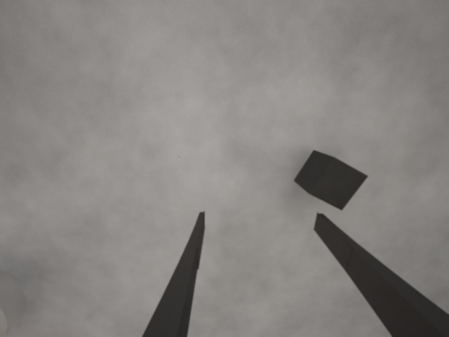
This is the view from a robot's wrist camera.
(1) How far would the fingers have to move in a straight line to touch the block at pixel (330, 179)?
Solution: roughly 5.5 cm
(2) How far would the fingers have to move in a straight line to touch the spot at (75, 1)?
Solution: roughly 18.4 cm
(3) How far would the fingers have to move in a straight line to touch the spot at (17, 194)?
Solution: roughly 19.3 cm
(4) How far would the fingers have to move in a straight line to touch the spot at (123, 333)?
Solution: roughly 19.9 cm
